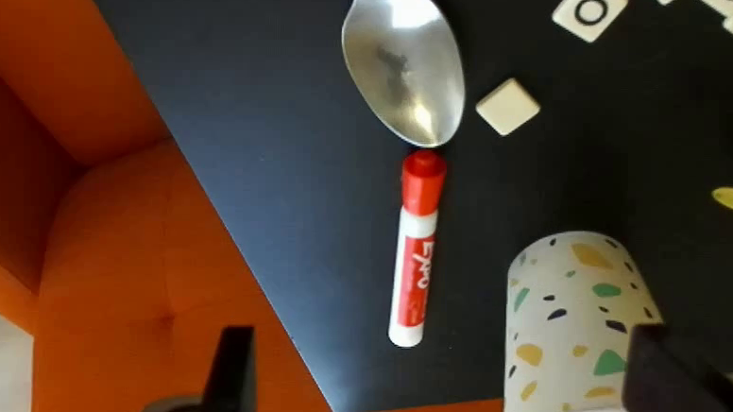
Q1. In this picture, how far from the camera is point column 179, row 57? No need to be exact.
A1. Point column 179, row 57 sits about 0.29 meters away.

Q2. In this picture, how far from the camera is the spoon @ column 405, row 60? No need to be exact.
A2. The spoon @ column 405, row 60 sits about 0.27 meters away.

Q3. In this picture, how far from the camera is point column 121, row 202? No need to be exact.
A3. Point column 121, row 202 sits about 0.79 meters away.

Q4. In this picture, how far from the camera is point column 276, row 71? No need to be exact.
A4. Point column 276, row 71 sits about 0.29 meters away.

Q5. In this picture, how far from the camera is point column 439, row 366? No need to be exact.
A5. Point column 439, row 366 sits about 0.41 meters away.

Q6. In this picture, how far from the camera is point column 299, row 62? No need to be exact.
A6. Point column 299, row 62 sits about 0.29 meters away.

